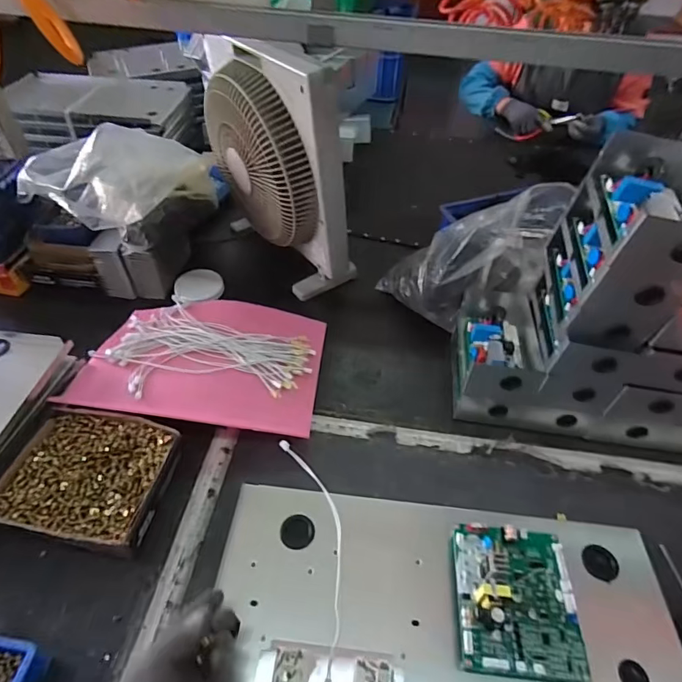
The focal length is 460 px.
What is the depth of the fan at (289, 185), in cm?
86.9
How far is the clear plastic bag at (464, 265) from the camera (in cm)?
80.1
